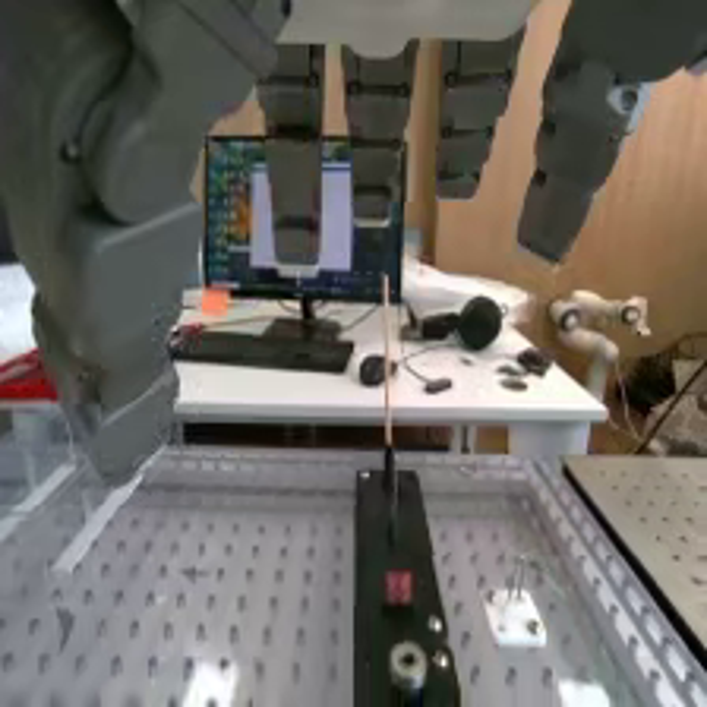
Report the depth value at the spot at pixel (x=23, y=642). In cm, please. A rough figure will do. I'd say 31cm.
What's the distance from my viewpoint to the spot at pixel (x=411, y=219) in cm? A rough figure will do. About 277cm from the camera.
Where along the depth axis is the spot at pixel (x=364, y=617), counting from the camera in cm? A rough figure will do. 32cm.
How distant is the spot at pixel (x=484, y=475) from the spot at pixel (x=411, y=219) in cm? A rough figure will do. Just about 239cm.
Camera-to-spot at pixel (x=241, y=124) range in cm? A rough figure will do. Somewhere near 268cm.
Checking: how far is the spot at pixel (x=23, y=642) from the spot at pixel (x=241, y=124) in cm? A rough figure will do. I get 271cm.
